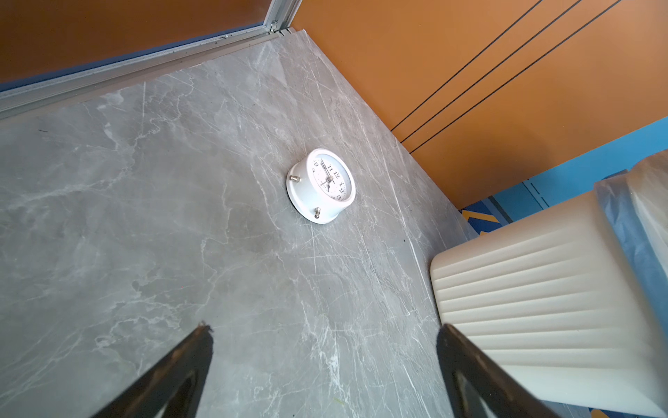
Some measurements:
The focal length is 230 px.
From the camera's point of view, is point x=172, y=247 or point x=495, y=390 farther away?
Point x=172, y=247.
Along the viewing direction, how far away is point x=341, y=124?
44.8 cm.
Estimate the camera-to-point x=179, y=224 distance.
21.8 cm.
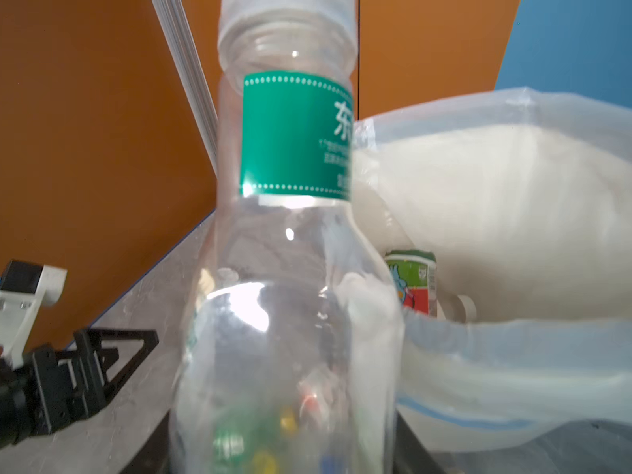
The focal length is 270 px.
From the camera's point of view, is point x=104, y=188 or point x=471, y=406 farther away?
Point x=104, y=188.
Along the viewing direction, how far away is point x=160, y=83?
56.3 cm.
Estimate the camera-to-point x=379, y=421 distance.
6.9 cm.
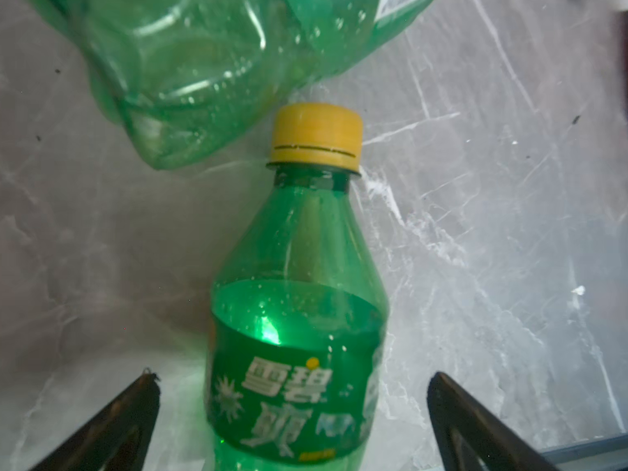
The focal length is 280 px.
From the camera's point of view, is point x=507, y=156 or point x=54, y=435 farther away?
Point x=507, y=156.
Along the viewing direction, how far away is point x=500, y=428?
7.5 cm.
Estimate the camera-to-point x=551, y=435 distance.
23.7 cm.
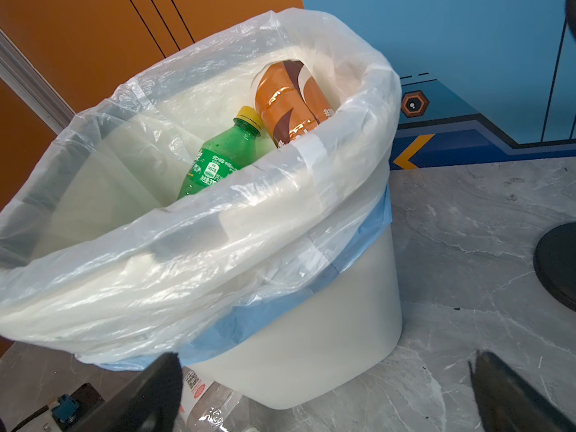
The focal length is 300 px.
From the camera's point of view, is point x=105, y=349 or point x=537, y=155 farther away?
Point x=537, y=155.
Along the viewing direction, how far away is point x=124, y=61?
58.2 cm.
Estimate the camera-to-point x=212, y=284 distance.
13.2 cm.
